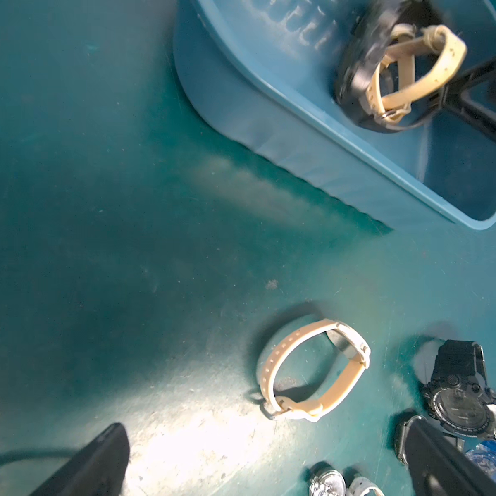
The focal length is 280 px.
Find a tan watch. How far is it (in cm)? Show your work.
Position in the image: (282, 407)
Endpoints: (267, 411), (355, 331)
Size in pixels = sqrt((355 - 267)**2 + (411 - 331)**2) = 119 px
True size ~ 7.0 cm
Depth = focal length * true size / size in pixels = 280 * 7.0 / 119 = 16.5 cm
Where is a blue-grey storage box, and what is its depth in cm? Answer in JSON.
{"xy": [392, 171], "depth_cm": 14.0}
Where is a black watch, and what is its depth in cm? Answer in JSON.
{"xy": [469, 410], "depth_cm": 22.0}
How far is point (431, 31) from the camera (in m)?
0.174
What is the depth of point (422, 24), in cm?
19.5
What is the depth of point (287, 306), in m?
0.183
